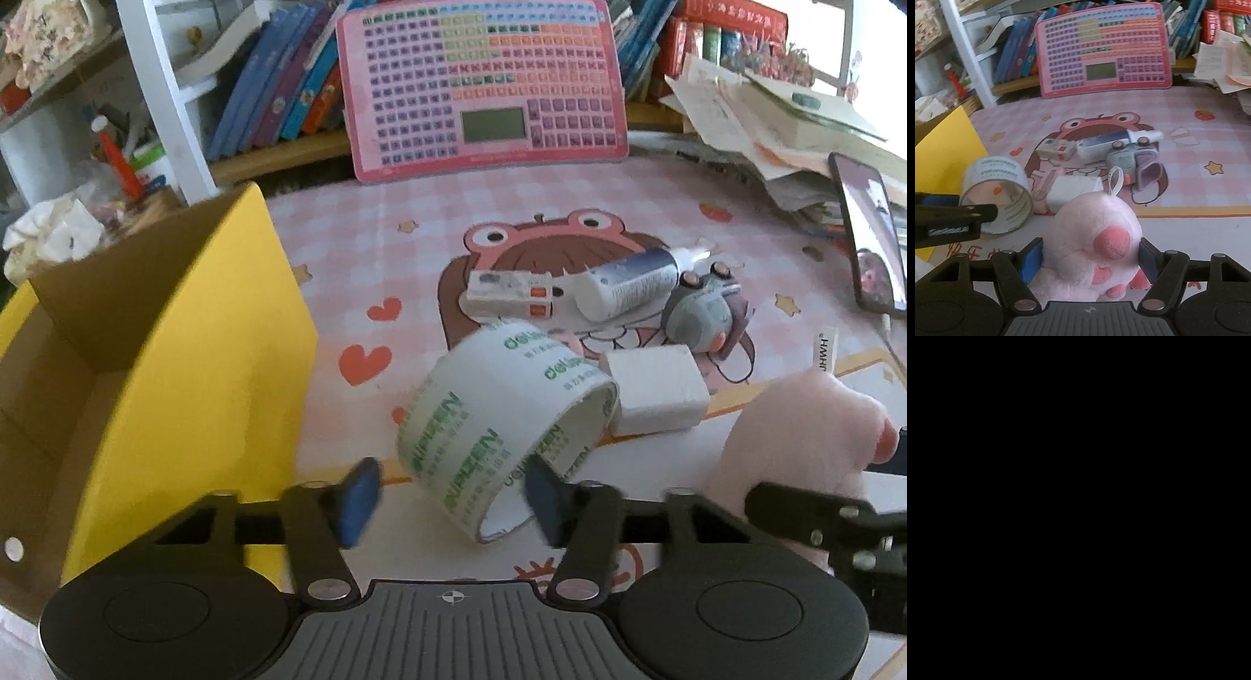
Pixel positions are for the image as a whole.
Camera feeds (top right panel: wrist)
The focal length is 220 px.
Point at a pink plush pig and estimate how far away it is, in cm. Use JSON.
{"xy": [1096, 244], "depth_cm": 11.0}
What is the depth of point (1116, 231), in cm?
10.9
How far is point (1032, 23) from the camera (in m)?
0.455
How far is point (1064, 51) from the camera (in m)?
0.443
